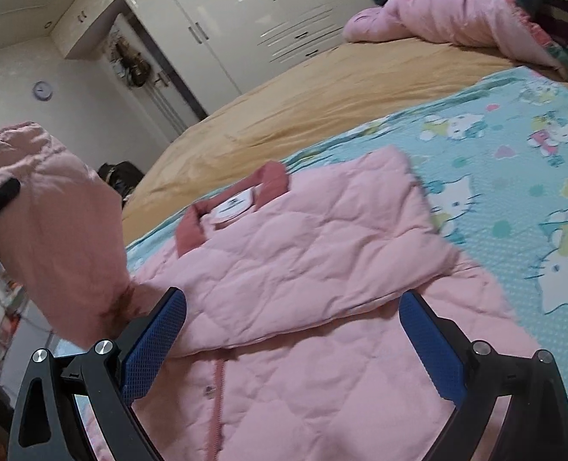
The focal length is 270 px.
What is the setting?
It looks like a bedroom, with a bed covered by a patterned blue sheet.

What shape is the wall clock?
Round

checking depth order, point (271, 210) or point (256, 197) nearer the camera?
Point (271, 210).

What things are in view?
A pink garment, a patterned blue sheet, a tan cover, white cabinets, a small round object on the wall and black and blue gripper fingers are in view.

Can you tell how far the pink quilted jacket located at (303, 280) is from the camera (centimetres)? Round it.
About 24 centimeters.

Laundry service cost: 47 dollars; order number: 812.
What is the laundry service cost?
The laundry service costs 47 dollars.

